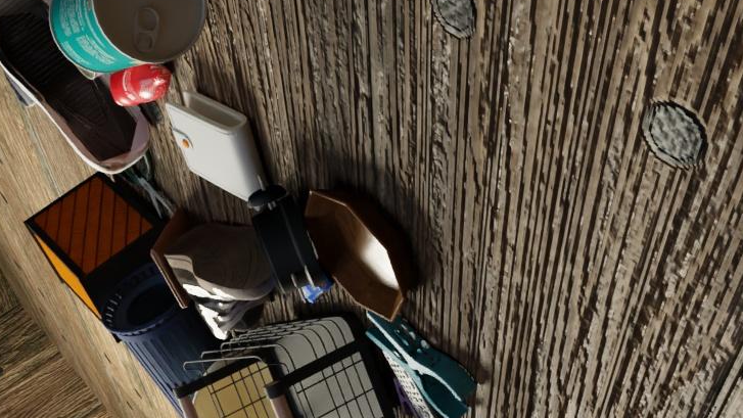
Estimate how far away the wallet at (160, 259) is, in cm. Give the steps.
Edge pixels: (182, 209), (181, 308)
Actual span ≈ 12.4 cm
Span in pixels = sqrt((182 - 181)^2 + (308 - 209)^2) = 99 px
Focal length ≈ 940 px
Distance = focal length * actual span / span in pixels = 940 * 12.4 / 99 = 117.7 cm
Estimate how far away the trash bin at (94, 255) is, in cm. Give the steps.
Edge pixels: (94, 174), (100, 319)
Actual span ≈ 21.1 cm
Span in pixels = sqrt((100 - 94)^2 + (319 - 174)^2) = 145 px
Distance = focal length * actual span / span in pixels = 940 * 21.1 / 145 = 136.8 cm
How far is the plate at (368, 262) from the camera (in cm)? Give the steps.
Edge pixels: (309, 191), (409, 290)
Actual span ≈ 12.1 cm
Span in pixels = sqrt((409 - 309)^2 + (290 - 191)^2) = 141 px
Distance = focal length * actual span / span in pixels = 940 * 12.1 / 141 = 80.7 cm
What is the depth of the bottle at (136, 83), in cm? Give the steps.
Edge pixels: (110, 91), (171, 76)
Actual span ≈ 6.6 cm
Span in pixels = sqrt((171 - 110)^2 + (91 - 76)^2) = 63 px
Distance = focal length * actual span / span in pixels = 940 * 6.6 / 63 = 98.5 cm
